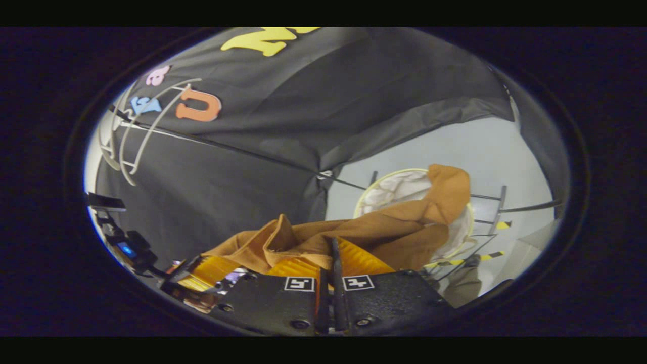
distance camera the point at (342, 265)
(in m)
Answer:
around 0.092 m
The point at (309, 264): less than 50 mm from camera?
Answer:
no
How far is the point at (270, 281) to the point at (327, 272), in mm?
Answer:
around 38 mm
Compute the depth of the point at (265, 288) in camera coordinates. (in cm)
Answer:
around 6.1 cm
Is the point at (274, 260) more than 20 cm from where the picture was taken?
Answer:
no
